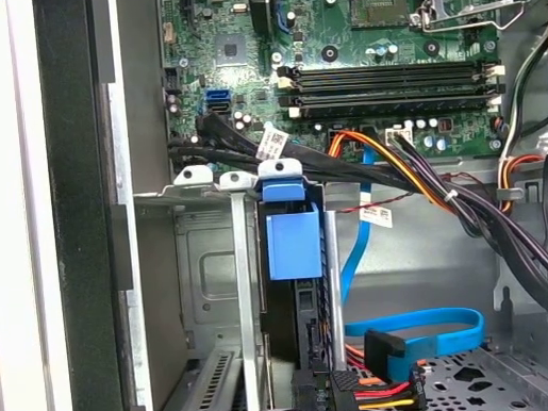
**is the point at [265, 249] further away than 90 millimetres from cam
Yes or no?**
Yes.

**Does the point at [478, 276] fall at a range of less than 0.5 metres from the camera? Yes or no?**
Yes.

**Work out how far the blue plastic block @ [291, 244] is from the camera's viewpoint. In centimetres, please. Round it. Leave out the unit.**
17

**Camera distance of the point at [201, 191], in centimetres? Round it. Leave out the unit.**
18

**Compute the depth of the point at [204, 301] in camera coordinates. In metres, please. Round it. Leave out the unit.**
0.32

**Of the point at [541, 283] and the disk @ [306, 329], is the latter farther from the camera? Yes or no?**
No.

